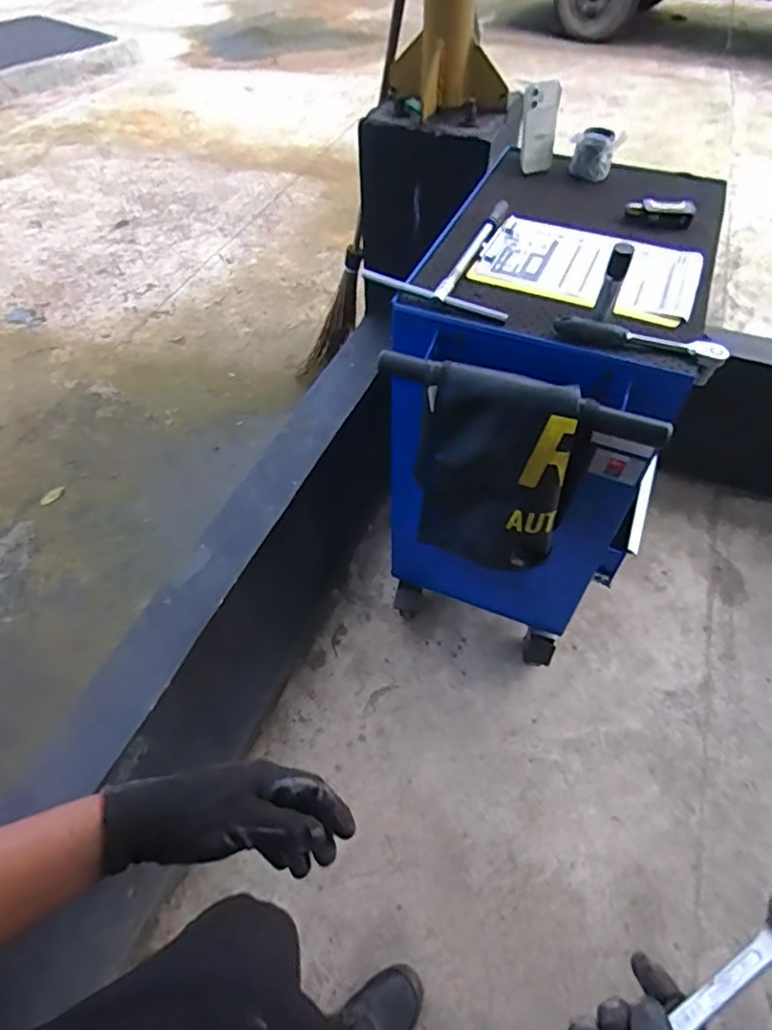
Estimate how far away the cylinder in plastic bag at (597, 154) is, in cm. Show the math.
Opposite edges: (602, 127), (590, 183)
True span parallel to the image plane ≈ 11.0 cm
Span in the image = sqrt((602 - 590)^2 + (183 - 127)^2) = 57 px
Focal length ≈ 580 px
Depth = focal length * true span / span in the image = 580 * 11.0 / 57 = 111.9 cm
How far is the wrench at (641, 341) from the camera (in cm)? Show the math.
Opposite edges: (554, 326), (727, 358)
True span parallel to the image plane ≈ 25.1 cm
Span in the image = sqrt((727 - 554)^2 + (358 - 326)^2) = 176 px
Depth = focal length * true span / span in the image = 580 * 25.1 / 176 = 82.7 cm
